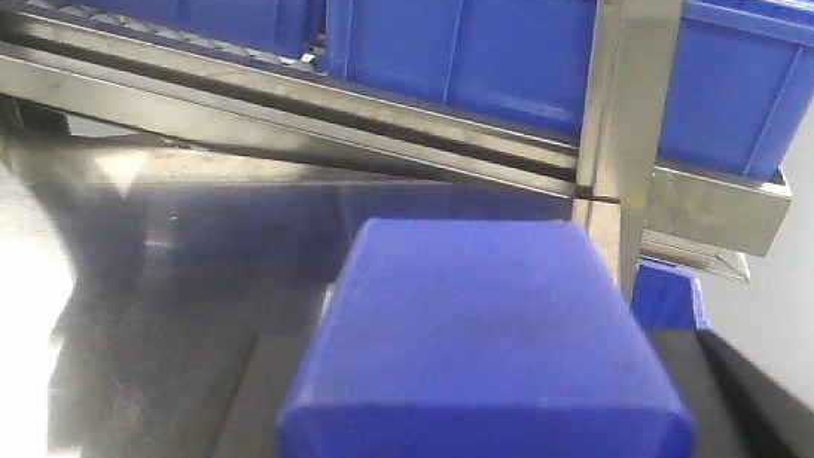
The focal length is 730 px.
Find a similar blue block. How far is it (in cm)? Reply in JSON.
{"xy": [484, 411], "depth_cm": 7.4}
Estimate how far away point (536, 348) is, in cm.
8.4
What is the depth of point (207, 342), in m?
0.46
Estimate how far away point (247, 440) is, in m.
0.09
